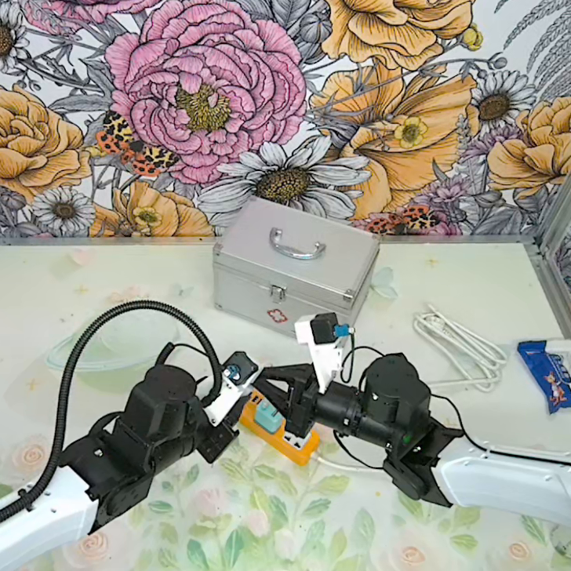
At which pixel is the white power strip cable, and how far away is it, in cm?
(478, 361), 103.1 cm
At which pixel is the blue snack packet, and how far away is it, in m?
(551, 372), 0.996 m
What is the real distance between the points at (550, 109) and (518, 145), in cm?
7.9
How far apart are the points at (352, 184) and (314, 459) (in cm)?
54.5
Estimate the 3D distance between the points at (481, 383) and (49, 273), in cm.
83.8
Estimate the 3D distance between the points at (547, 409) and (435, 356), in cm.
19.4
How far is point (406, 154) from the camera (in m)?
1.114
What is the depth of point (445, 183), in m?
1.175
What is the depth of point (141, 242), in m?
1.272
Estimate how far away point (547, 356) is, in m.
1.021
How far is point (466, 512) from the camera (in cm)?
88.5
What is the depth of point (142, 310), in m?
0.644
